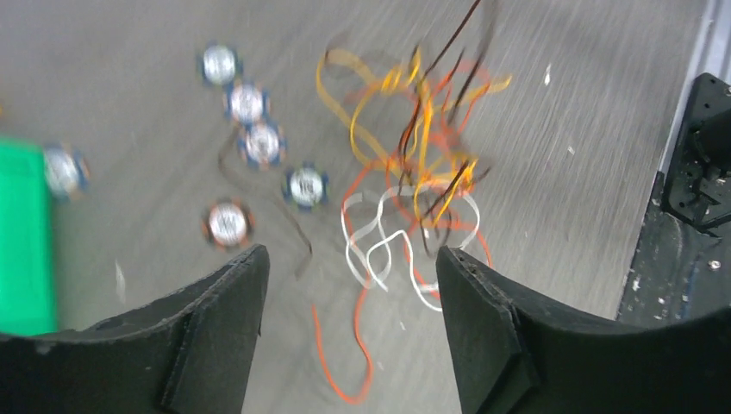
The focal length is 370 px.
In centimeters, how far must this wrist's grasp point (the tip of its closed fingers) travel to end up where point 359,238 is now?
16.3

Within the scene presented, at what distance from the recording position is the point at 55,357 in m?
0.044

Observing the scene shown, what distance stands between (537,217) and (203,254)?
0.970 feet

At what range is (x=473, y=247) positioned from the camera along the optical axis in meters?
0.330

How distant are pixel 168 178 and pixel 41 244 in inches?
3.57

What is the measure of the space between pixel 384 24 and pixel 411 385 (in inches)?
13.31

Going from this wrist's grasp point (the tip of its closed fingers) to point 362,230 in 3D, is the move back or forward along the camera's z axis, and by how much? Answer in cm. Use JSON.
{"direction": "forward", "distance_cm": 16.6}

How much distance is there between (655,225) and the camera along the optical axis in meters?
0.374

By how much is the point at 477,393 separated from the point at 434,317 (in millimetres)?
208

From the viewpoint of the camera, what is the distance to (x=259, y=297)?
134mm

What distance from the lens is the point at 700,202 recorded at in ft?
1.248

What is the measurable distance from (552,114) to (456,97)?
108 millimetres

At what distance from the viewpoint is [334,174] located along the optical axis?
0.324 metres

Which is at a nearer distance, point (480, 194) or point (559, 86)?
point (480, 194)

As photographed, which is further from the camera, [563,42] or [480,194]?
[563,42]

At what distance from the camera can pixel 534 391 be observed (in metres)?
0.071

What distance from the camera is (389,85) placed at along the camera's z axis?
0.360 metres

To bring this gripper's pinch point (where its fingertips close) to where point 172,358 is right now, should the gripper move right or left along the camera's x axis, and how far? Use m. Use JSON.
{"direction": "left", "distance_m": 0.034}

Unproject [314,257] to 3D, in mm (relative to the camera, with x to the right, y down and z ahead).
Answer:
(-41, 40, 301)

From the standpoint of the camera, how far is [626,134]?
0.401m

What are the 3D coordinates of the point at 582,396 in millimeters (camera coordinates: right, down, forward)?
(34, 30, 59)

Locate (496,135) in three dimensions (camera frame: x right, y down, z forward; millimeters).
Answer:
(129, -71, 368)

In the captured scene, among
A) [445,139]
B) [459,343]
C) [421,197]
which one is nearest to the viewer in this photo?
[459,343]

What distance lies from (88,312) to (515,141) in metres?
0.389

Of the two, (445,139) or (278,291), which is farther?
(445,139)

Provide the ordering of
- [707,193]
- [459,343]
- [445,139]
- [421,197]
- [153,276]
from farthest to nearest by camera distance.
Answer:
[707,193]
[445,139]
[421,197]
[153,276]
[459,343]

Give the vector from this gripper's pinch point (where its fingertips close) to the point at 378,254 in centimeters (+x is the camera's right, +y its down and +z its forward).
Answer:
(1.4, 2.0, 16.3)
